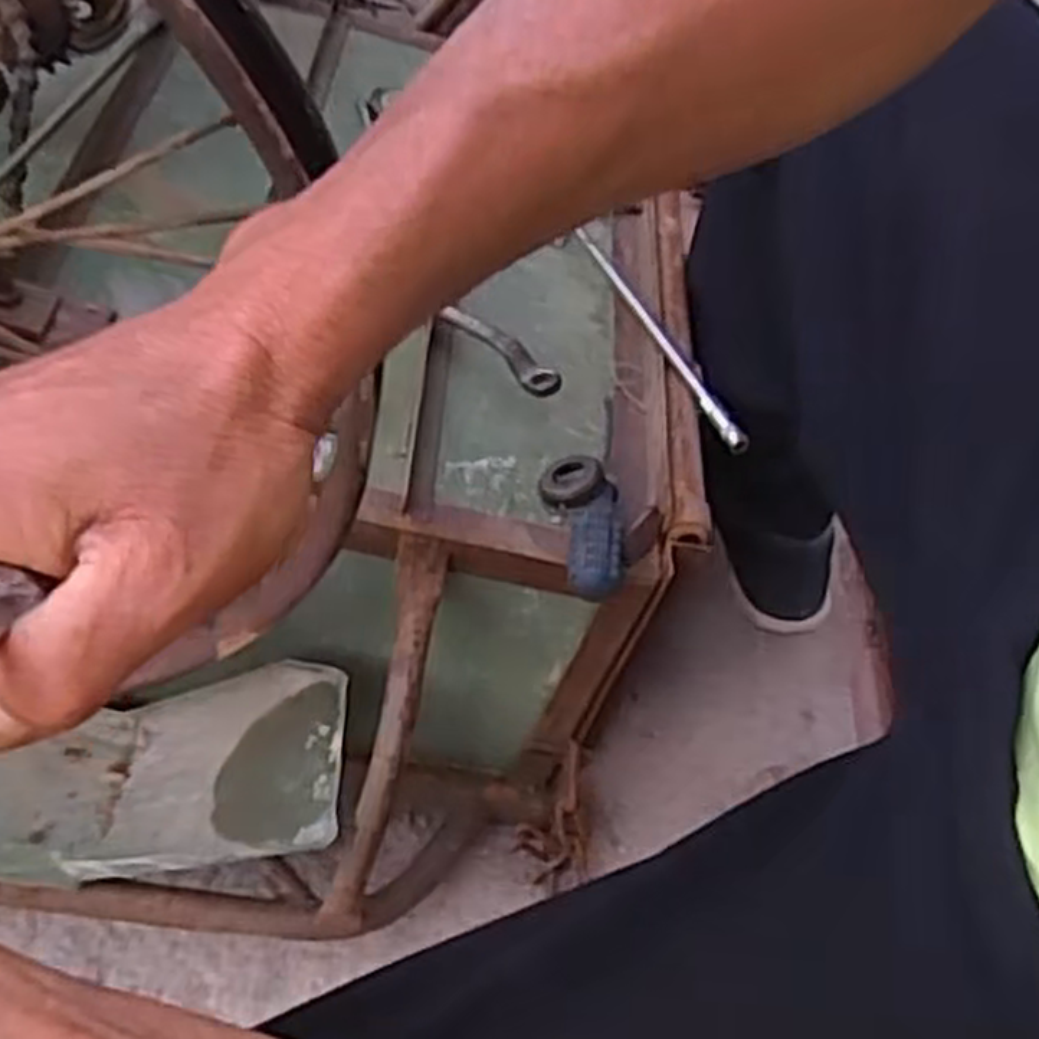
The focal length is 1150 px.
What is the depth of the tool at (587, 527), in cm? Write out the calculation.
Edge pixels: (566, 456), (611, 594)
Actual span across the view ≈ 8.5 cm
Span in pixels = √((611 - 566)² + (594 - 456)²) = 145 px
Distance from the camera = focal length · actual span / span in pixels = 1150 · 8.5 / 145 = 67.4 cm
